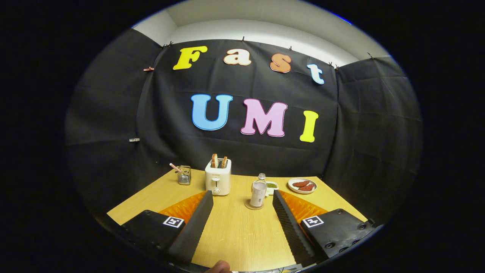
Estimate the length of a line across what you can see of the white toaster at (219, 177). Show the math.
Real span ≈ 11.8 cm
Edge pixels: (205, 177), (230, 177)
Span in pixels = 230 − 205 = 25 px
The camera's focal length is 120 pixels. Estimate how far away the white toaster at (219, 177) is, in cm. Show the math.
Depth = focal length × real span ÷ span in pixels = 120 × 11.8 ÷ 25 = 56.6 cm
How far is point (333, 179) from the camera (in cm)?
101.4
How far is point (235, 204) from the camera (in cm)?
51.6
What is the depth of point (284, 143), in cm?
98.4
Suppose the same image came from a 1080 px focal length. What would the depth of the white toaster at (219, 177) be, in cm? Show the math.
Depth = focal length × real span ÷ span in pixels = 1080 × 11.8 ÷ 25 = 509.8 cm
